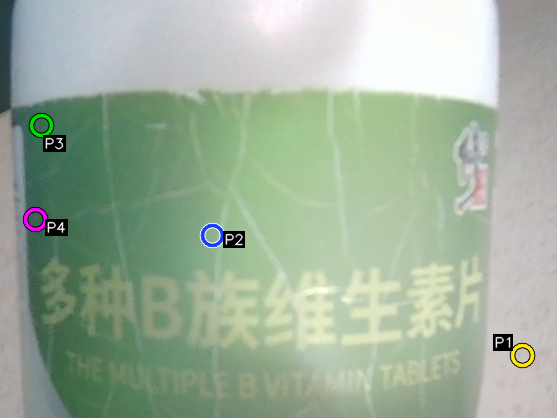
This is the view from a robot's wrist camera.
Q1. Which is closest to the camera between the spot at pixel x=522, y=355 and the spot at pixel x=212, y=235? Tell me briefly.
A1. The spot at pixel x=212, y=235, it seems.

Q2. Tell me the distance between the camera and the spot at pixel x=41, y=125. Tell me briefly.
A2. About 4.8 cm from the camera.

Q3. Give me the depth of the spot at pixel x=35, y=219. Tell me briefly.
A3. Roughly 5.0 cm from the viewpoint.

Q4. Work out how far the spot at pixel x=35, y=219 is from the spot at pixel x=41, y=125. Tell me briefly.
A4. Just about 0.8 cm.

